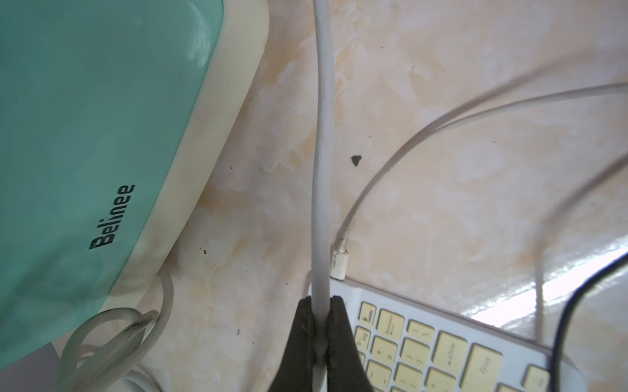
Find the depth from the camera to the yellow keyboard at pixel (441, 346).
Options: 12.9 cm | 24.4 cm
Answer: 12.9 cm
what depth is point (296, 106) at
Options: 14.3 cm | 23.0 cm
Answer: 14.3 cm
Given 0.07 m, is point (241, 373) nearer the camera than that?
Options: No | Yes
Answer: No
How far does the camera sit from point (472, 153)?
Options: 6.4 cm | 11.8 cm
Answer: 11.8 cm
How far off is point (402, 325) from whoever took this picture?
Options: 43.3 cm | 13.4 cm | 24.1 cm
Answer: 13.4 cm
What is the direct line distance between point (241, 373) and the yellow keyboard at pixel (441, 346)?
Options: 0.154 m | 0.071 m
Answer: 0.154 m
